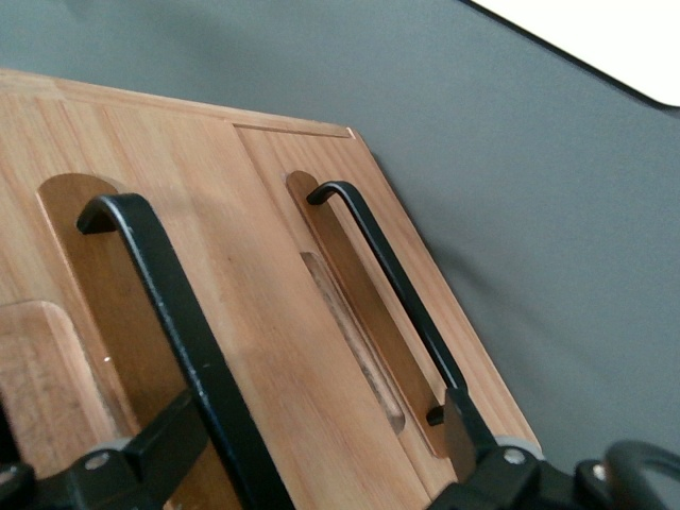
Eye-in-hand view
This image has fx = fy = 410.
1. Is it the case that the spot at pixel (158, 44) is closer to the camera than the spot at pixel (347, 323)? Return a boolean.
false
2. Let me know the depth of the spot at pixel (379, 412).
222mm
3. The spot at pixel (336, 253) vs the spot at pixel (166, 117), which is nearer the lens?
the spot at pixel (166, 117)
